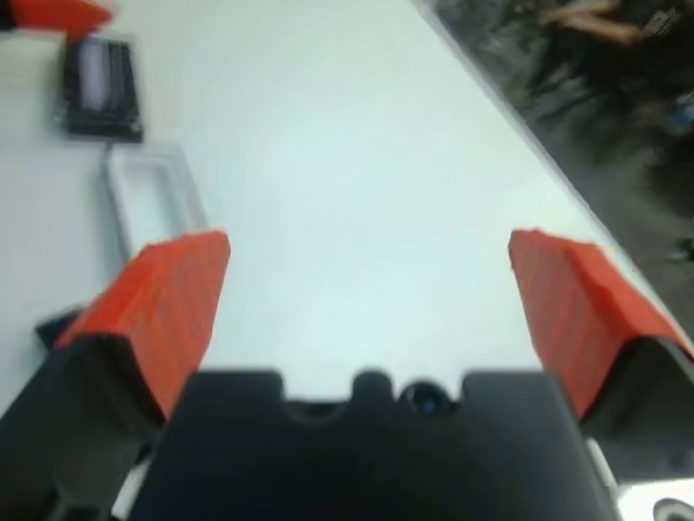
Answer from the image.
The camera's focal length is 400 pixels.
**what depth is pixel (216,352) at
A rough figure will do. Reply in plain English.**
That's 244 millimeters.

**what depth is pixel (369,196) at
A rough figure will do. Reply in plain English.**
That's 391 millimeters.

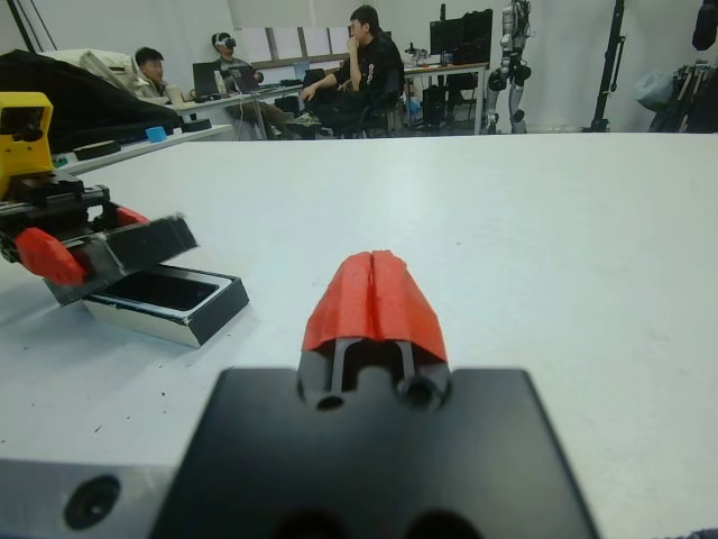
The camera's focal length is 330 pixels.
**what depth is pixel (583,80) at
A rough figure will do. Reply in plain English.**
That's 2343 millimeters.

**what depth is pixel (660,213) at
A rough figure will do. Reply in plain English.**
That's 284 millimeters.

